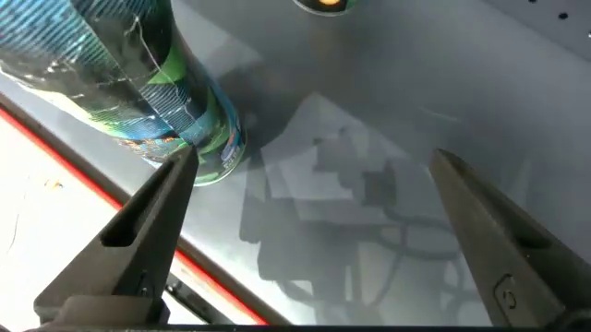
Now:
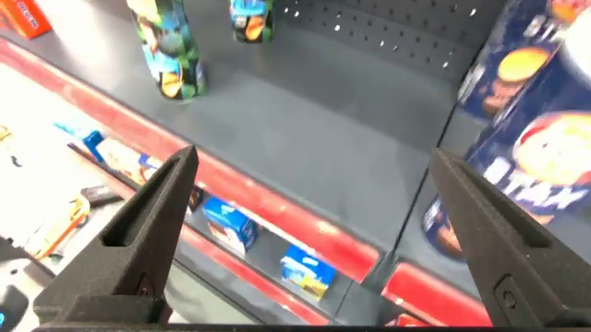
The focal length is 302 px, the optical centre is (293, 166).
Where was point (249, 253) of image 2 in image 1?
hidden
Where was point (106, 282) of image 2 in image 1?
on the gripper
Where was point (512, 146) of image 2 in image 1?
out of view
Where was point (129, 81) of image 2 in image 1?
hidden
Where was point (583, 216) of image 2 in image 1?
out of view
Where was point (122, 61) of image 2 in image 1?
hidden
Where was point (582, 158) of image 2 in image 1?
out of view
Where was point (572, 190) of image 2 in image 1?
out of view
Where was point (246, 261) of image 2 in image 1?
hidden
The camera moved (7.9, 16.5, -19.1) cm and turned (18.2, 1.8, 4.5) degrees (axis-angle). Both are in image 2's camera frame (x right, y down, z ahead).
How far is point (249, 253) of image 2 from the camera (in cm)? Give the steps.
Match in image 1: hidden, so can't triangulate
Depth by eye ≈ 71.7 cm
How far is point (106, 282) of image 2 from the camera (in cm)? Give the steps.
Match in image 1: it moves with the camera, so can't triangulate
Depth by eye ≈ 6.7 cm
